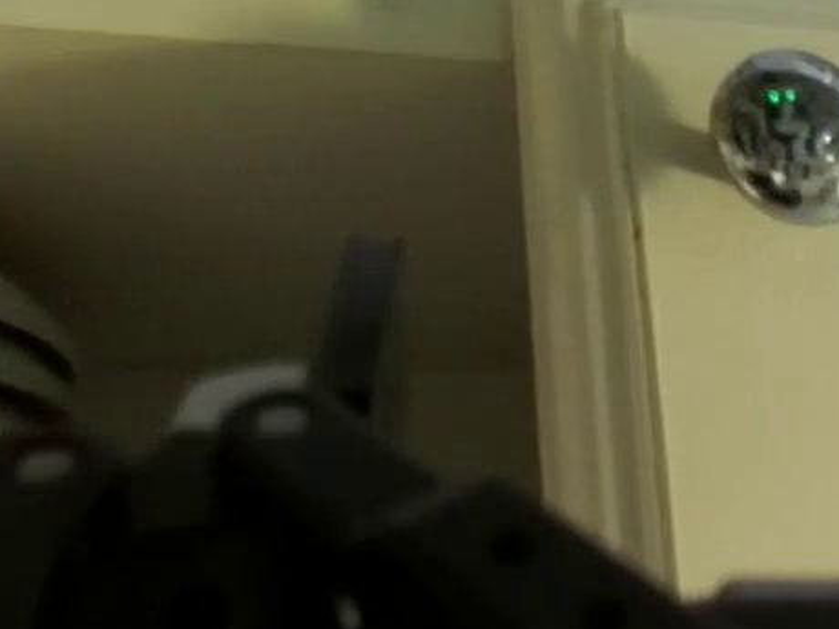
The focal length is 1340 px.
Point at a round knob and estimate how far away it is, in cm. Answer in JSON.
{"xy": [797, 137], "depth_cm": 21.7}
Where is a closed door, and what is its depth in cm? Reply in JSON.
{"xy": [783, 458], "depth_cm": 21.0}
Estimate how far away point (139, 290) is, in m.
0.367
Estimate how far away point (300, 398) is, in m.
0.116
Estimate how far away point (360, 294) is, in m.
0.139
